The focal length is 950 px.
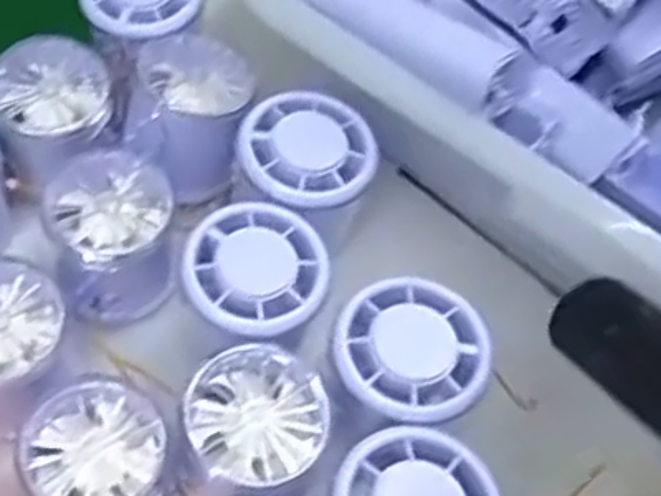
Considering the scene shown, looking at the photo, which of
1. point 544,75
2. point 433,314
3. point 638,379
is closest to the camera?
point 638,379

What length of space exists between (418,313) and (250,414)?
0.243 feet

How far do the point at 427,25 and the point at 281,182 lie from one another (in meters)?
0.085

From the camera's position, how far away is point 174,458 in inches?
13.17

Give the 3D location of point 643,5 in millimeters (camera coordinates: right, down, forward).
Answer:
(123, -98, 425)

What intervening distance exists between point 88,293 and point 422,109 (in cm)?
15.6

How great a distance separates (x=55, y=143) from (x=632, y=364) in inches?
9.38

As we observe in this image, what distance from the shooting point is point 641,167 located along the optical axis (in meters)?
0.454

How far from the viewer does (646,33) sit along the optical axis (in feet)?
1.403

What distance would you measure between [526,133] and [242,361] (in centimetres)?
15.5

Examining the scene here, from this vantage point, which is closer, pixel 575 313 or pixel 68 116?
pixel 575 313

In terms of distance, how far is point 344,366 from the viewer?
14.17 inches

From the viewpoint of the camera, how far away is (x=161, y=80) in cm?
41.2

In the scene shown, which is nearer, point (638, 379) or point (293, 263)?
point (638, 379)

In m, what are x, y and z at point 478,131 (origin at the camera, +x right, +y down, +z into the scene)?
(0.054, -0.044, 0.384)

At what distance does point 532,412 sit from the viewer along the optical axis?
40.6cm

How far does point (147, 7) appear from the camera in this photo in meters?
0.424

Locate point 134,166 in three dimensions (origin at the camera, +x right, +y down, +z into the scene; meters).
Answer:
(-0.084, -0.035, 0.398)

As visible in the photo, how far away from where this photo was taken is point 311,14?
0.408 metres

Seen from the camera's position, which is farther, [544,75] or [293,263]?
[544,75]

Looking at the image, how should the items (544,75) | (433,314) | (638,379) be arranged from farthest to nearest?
(544,75) → (433,314) → (638,379)

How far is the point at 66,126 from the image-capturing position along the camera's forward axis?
1.297ft

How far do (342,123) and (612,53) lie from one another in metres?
0.117
